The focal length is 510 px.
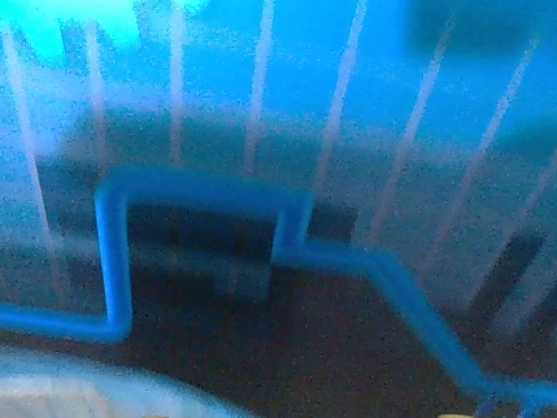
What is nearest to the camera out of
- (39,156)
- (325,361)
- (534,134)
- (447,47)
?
(447,47)

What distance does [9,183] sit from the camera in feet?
0.93

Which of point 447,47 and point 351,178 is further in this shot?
point 351,178

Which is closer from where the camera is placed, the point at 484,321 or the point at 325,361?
the point at 484,321

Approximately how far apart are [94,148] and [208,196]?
63mm

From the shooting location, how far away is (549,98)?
0.23 m

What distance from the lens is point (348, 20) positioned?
0.716 feet

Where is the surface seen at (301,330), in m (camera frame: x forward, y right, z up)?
(0.345, 0.016, -0.084)

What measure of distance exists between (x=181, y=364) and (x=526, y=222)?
258 mm

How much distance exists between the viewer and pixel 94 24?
228 mm

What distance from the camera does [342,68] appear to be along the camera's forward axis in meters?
0.23

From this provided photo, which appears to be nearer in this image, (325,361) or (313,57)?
(313,57)

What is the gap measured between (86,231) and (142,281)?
0.05 meters

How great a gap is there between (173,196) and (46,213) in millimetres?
78

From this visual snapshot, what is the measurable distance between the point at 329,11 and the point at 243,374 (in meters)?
0.27

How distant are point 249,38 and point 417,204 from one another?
4.79 inches

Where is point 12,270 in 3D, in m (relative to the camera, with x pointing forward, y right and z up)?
(0.327, -0.170, -0.040)

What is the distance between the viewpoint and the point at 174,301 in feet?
1.10

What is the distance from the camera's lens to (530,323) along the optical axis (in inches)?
12.79

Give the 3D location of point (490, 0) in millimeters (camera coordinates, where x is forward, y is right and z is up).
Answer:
(208, 85, 84)

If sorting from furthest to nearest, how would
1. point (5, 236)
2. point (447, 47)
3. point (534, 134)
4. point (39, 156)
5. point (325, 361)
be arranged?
point (325, 361)
point (5, 236)
point (39, 156)
point (534, 134)
point (447, 47)

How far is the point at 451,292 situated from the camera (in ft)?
1.02

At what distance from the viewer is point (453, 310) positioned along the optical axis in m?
0.32
